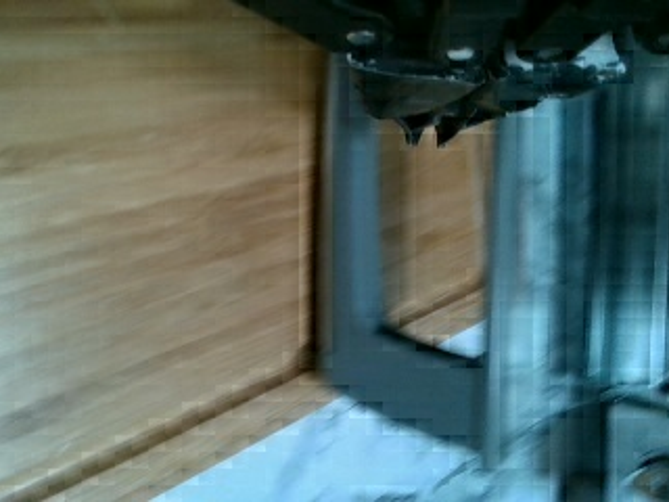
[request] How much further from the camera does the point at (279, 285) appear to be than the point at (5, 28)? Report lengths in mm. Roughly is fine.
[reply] The point at (279, 285) is 57 mm farther back.
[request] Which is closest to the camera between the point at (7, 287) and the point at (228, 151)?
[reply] The point at (7, 287) sits closer.
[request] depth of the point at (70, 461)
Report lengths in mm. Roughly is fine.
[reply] The point at (70, 461) sits about 174 mm away.
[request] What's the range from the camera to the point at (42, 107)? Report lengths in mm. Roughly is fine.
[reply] Depth: 164 mm.
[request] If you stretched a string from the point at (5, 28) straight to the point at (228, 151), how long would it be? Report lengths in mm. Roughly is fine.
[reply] My estimate is 69 mm.
